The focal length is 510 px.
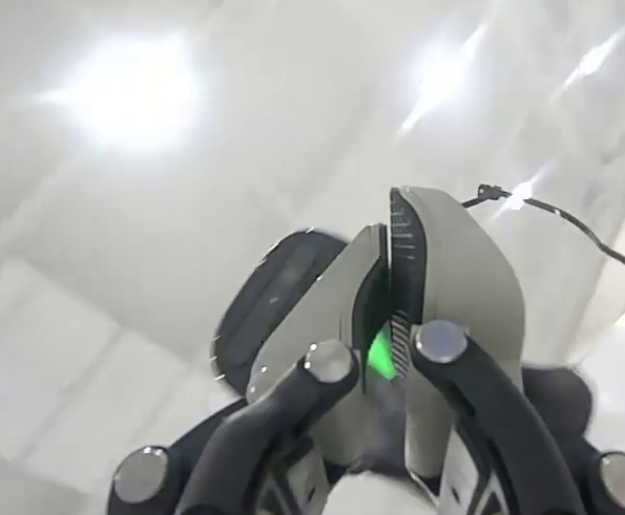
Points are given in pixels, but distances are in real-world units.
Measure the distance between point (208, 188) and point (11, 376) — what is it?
1.766 meters

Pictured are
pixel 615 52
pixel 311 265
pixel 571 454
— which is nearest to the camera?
pixel 571 454

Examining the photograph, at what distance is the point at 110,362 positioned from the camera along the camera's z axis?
11.861 ft

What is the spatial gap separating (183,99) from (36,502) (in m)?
2.856

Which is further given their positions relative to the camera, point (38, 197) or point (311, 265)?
point (38, 197)

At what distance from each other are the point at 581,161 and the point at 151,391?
404.0 cm

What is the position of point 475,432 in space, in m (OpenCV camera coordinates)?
(0.026, 0.027, 0.077)

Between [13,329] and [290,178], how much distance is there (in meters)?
2.102

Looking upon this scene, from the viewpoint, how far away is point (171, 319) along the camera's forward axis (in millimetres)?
3730

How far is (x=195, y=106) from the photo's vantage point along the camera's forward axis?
355.2 centimetres

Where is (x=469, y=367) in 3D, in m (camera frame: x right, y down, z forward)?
(0.027, 0.018, 0.083)

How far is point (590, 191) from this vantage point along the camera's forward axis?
4.268 m

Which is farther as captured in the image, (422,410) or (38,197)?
(38,197)

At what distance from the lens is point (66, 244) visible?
11.531 feet

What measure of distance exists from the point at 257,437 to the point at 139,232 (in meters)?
3.712

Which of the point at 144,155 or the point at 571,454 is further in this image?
the point at 144,155

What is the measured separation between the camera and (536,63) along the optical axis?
13.131 ft

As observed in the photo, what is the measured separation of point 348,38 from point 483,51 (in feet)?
3.819

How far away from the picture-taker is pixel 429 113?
3882 millimetres

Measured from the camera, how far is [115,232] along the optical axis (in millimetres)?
3571

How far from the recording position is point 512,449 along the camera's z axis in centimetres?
7.1

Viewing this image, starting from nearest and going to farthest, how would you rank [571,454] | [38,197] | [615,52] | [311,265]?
1. [571,454]
2. [311,265]
3. [38,197]
4. [615,52]

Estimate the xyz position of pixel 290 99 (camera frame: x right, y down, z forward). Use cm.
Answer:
(-13.4, -119.2, 367.2)
